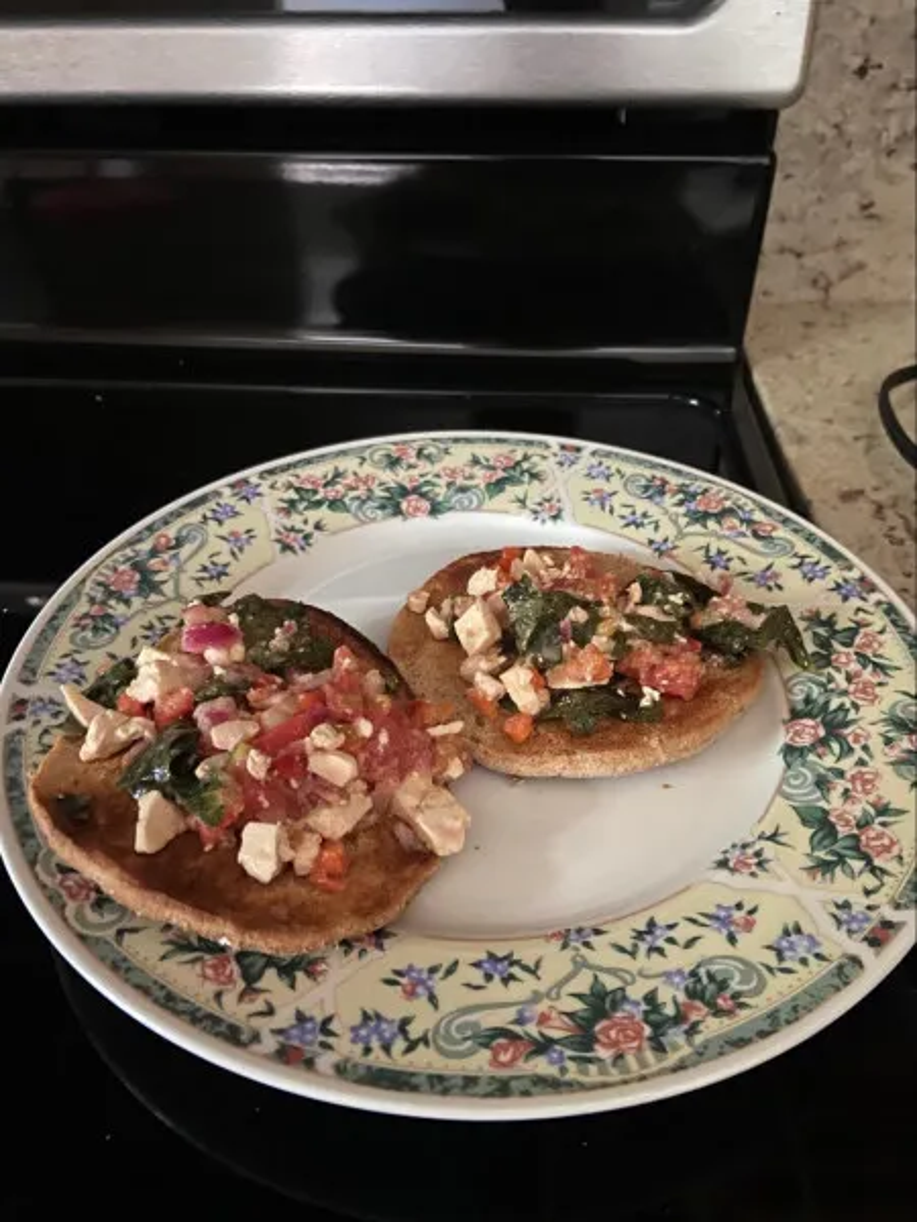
Let me check the distance from the cooked greens at <602, 707> to the spot at <416, 856>.
A. 12.9 centimeters
B. 8.1 centimeters
B
i need the depth for the crumbled feta cheese at <430, 813>
A. 155.9 centimeters
B. 109.5 centimeters
C. 54.0 centimeters
D. 76.9 centimeters
C
What's the camera's distance to the toasted pita bread at <219, 872>?
A. 74.6 centimeters
B. 52.2 centimeters
B
What distance separates the cooked greens at <602, 707> from the camera?
A. 123.0 centimeters
B. 84.5 centimeters
C. 39.9 centimeters
D. 58.1 centimeters
D
